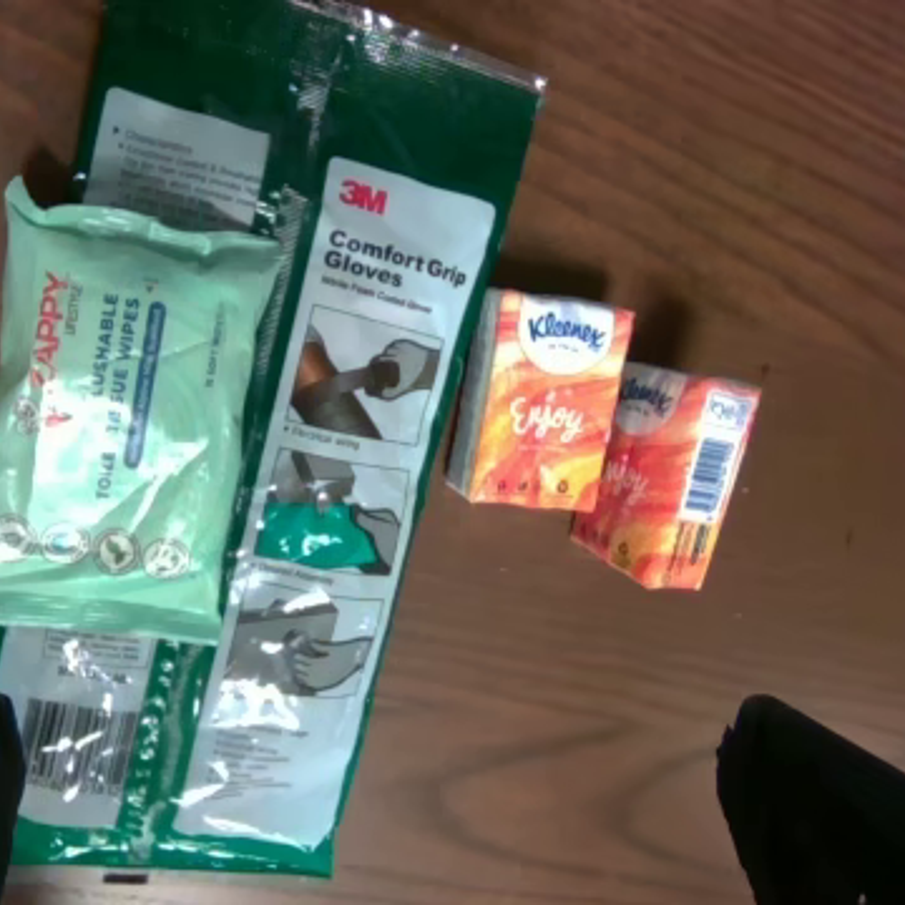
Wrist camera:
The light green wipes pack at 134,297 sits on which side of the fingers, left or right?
Left
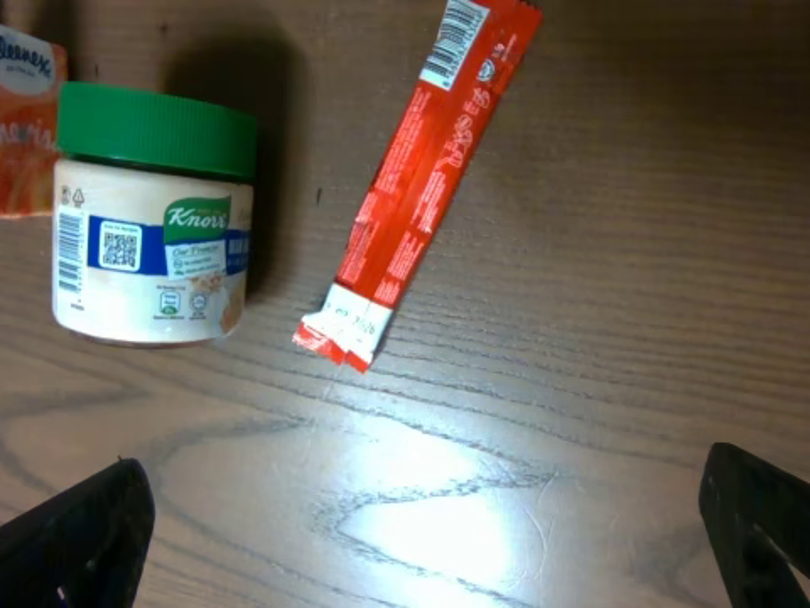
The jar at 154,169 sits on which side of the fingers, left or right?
Left
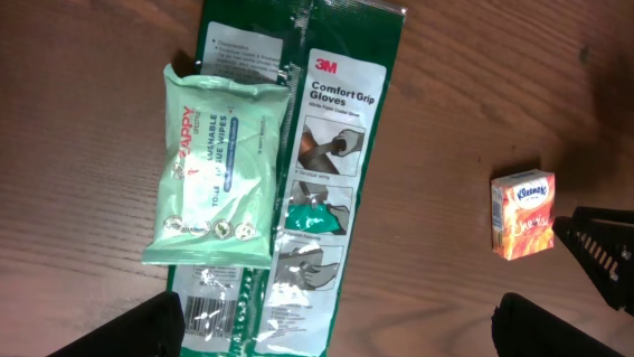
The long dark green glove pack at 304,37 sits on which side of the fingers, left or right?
Left
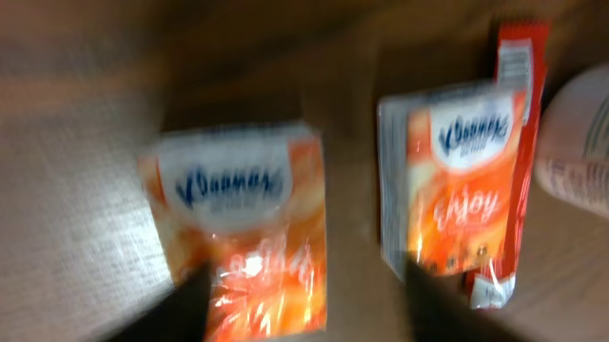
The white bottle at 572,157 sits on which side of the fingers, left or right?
Right
